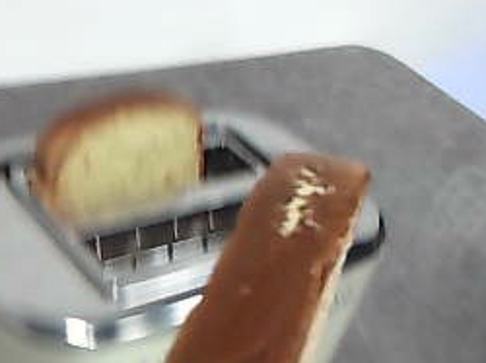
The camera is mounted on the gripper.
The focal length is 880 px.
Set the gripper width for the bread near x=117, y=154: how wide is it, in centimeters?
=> 6.1 centimeters
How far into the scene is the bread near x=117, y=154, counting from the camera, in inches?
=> 18.2 inches
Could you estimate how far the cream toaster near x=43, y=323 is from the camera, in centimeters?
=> 38.2 centimeters
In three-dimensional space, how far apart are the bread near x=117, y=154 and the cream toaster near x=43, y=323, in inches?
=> 4.8 inches
